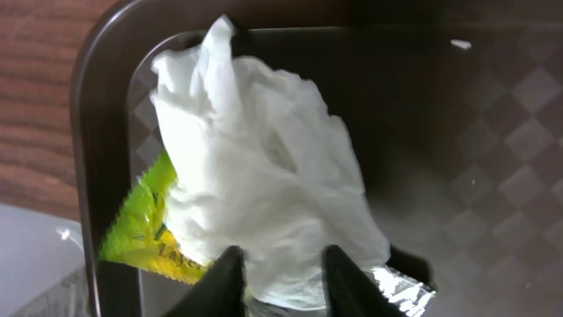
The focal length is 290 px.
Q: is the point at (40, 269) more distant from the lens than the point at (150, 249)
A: yes
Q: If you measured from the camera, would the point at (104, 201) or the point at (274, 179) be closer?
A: the point at (274, 179)
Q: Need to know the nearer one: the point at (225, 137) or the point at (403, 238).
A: the point at (225, 137)
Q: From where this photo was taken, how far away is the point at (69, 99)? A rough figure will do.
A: approximately 12cm
